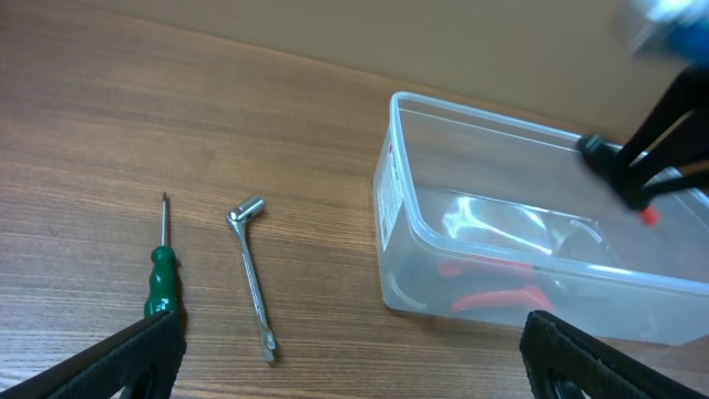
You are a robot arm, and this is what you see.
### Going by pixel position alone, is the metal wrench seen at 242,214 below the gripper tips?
no

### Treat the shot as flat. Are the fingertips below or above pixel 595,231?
below

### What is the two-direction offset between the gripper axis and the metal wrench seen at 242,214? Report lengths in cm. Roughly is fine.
left: 9 centimetres, down: 7 centimetres

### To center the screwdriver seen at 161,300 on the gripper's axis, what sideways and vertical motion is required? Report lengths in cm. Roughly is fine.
left: 12 centimetres, down: 8 centimetres

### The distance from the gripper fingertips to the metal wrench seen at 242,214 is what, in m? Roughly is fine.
about 0.22 metres

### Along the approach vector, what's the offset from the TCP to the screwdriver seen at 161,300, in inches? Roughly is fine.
about 4 inches

